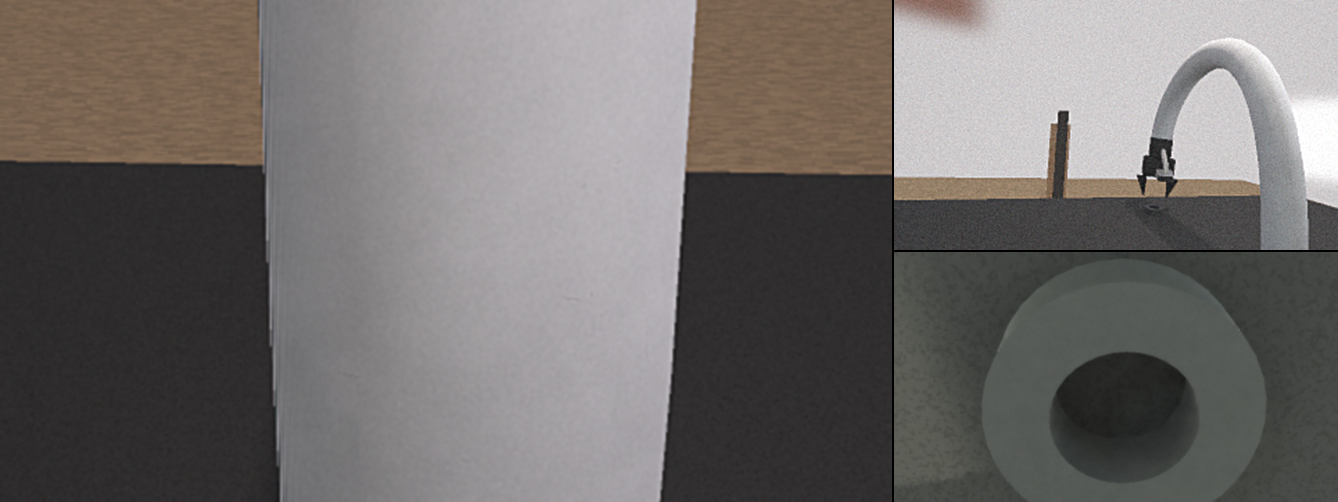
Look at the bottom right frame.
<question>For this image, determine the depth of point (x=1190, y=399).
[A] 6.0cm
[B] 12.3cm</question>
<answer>B</answer>
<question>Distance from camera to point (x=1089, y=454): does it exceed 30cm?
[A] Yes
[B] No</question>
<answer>B</answer>
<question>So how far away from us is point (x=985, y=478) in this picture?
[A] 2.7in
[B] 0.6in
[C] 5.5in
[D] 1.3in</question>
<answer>C</answer>
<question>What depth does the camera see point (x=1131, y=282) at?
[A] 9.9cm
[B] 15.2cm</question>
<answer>A</answer>
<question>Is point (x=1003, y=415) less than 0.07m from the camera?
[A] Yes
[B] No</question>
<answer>B</answer>
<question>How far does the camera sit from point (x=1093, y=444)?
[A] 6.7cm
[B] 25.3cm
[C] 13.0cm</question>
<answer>C</answer>
